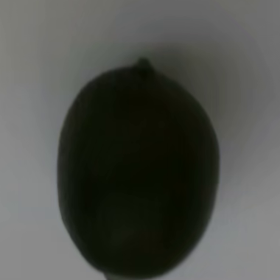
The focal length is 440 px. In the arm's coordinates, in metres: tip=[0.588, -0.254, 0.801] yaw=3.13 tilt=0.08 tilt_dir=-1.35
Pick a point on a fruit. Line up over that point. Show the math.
Fruit: pixel (138, 177)
Going straight down, the gripper lands at: (129, 197)
Offset right in the image ≈ 0.003 m
Offset up in the image ≈ 0.007 m
Image right, in the arm's axes = (cos(yaw), sin(yaw)) = (cos(3.13), sin(3.13)) = (-1.000, 0.012)
Image up, in the arm's axes = (-sin(yaw), cos(yaw)) = (-0.012, -1.000)
Move = offset right × image right + offset up × image up = 0.003 × (-1.000, 0.012) + 0.007 × (-0.012, -1.000) = (-0.003, -0.007) m
Goal = tip + move = (0.588, -0.254) + (-0.003, -0.007) = (0.585, -0.261) m
Length of the move = √((-0.003)² + (-0.007)²) = 0.008 m
Lined up before the move (within 0.02 m)? 0.008 < 0.02, so yes
